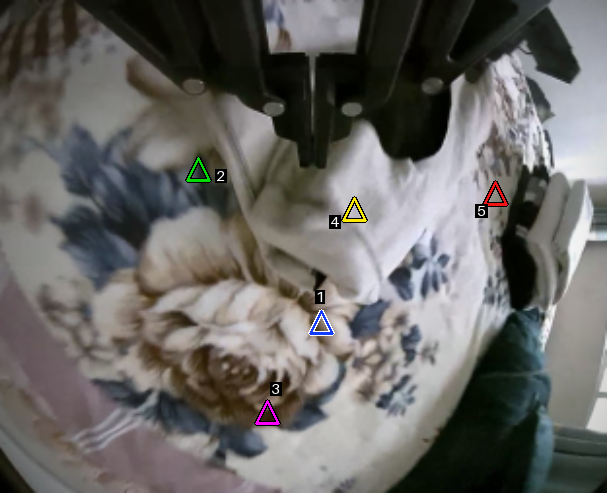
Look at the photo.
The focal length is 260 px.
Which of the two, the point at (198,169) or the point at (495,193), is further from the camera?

The point at (495,193).

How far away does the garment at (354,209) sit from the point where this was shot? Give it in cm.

About 15.2 cm.

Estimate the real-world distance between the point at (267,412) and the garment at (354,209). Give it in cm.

About 19.4 cm.

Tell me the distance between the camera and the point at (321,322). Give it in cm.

About 21.9 cm.

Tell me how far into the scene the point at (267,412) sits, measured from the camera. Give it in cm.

About 19.8 cm.

